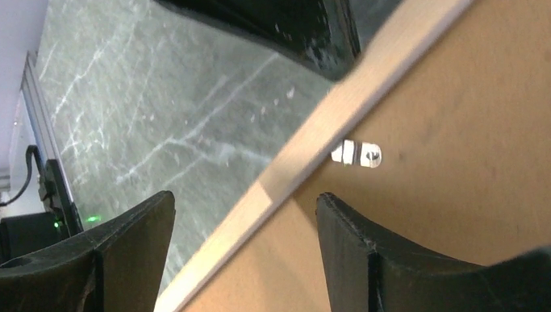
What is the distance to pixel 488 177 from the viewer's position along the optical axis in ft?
0.375

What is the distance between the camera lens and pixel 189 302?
233 millimetres

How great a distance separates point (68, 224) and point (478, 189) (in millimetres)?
429

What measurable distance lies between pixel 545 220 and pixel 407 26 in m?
0.073

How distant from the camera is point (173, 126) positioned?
0.837 ft

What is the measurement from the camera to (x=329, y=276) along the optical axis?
0.125 m

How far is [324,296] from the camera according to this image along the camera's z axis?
0.158 metres

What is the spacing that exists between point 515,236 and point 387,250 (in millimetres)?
54

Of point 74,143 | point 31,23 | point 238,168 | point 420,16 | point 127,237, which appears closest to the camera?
point 127,237

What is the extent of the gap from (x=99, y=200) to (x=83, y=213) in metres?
0.055

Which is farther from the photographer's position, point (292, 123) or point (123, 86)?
point (123, 86)

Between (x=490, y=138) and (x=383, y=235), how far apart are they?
5.1 cm

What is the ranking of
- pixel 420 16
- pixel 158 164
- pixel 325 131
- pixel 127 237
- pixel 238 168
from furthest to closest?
1. pixel 158 164
2. pixel 238 168
3. pixel 325 131
4. pixel 420 16
5. pixel 127 237

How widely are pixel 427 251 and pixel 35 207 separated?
52.5 cm

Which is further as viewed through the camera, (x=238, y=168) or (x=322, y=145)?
(x=238, y=168)

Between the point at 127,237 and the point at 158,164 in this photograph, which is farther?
the point at 158,164

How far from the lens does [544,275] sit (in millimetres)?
37

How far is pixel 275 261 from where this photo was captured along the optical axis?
0.581ft

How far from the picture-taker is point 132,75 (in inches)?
11.66

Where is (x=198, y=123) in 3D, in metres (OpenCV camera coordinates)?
(-0.052, -0.022, 0.234)

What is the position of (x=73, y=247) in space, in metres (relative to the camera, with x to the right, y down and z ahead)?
(-0.050, 0.022, 0.083)

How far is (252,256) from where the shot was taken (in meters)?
0.189

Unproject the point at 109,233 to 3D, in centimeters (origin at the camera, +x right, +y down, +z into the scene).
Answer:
(-4.5, 2.1, 9.3)
